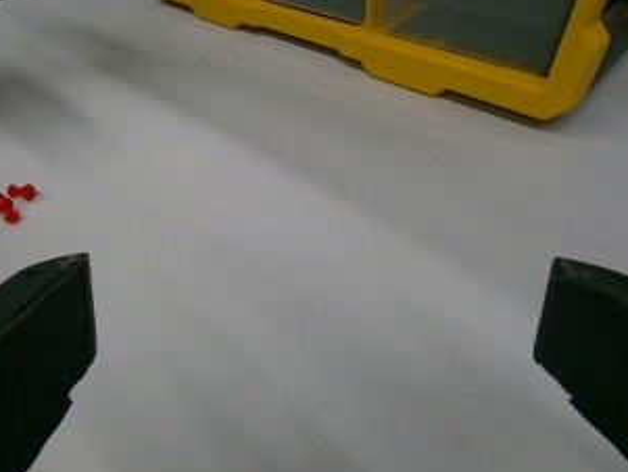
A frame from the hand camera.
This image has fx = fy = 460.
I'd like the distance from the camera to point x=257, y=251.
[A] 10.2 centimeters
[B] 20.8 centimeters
B

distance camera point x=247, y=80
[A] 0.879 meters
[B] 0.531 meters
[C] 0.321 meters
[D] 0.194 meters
C

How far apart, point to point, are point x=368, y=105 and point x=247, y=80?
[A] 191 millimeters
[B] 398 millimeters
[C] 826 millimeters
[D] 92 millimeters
D

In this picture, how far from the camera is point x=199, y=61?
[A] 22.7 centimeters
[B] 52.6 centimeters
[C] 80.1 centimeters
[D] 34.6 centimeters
D

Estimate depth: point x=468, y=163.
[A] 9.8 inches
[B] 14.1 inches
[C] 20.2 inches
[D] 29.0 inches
A

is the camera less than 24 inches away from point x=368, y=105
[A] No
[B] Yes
B

